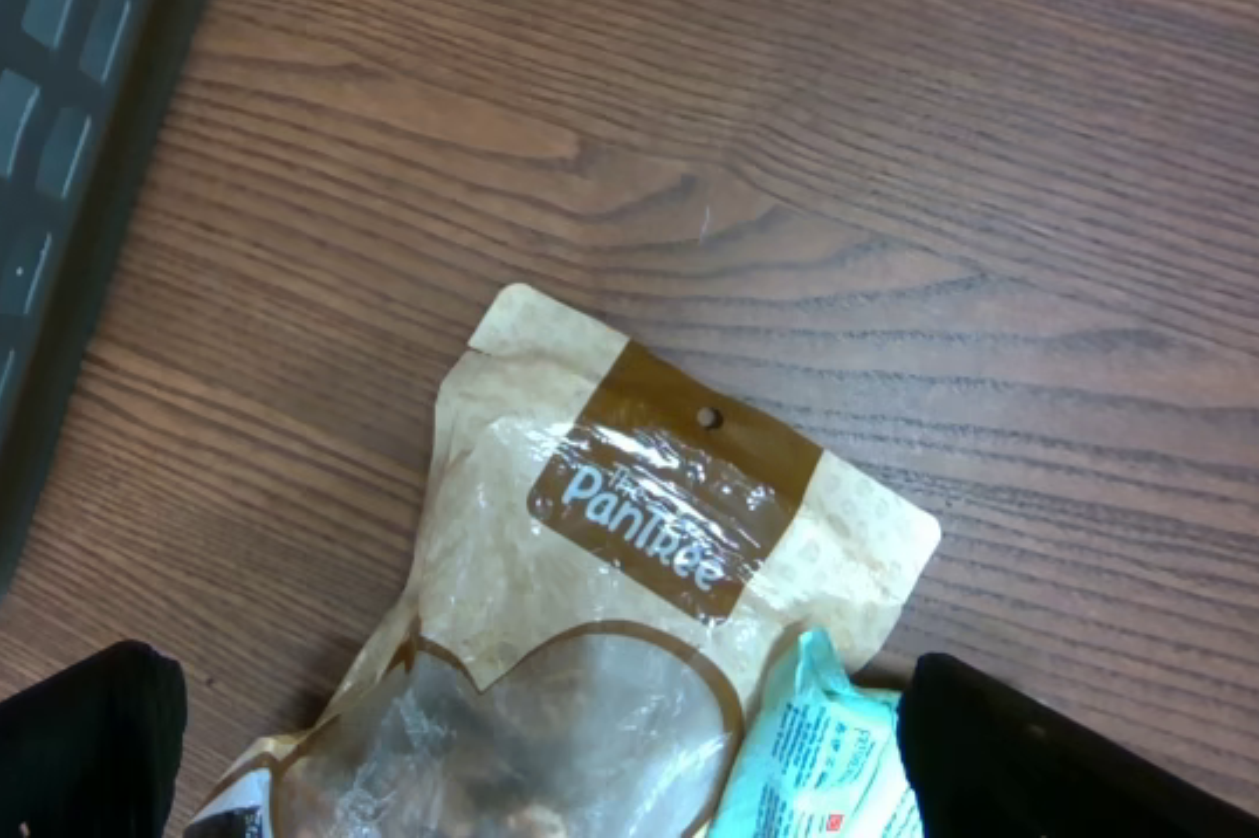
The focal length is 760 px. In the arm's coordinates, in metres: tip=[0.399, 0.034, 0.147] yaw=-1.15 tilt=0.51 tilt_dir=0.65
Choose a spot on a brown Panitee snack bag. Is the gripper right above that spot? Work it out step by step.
Brown Panitee snack bag: pixel (649, 534)
Where the gripper would land: (587, 552)
Gap right in the picture ~ 0.018 m
Gap up in the picture ~ 0.005 m
Picture right, in the arm's axes = (cos(yaw), sin(yaw)) = (cos(-1.15), sin(-1.15)) = (0.408, -0.913)
Picture up, in the arm's axes = (-sin(yaw), cos(yaw)) = (0.913, 0.408)
Move = gap right * picture right + gap up * picture up = 0.018 * (0.408, -0.913) + 0.005 * (0.913, 0.408) = (0.012, -0.014) m
New position = tip + move = (0.399, 0.034) + (0.012, -0.014) = (0.411, 0.020) m
Distance to move = sqrt(0.012**2 + (-0.014)**2) = 0.018 m
Lined up (within 0.02 m)? 0.018 < 0.02, so yes
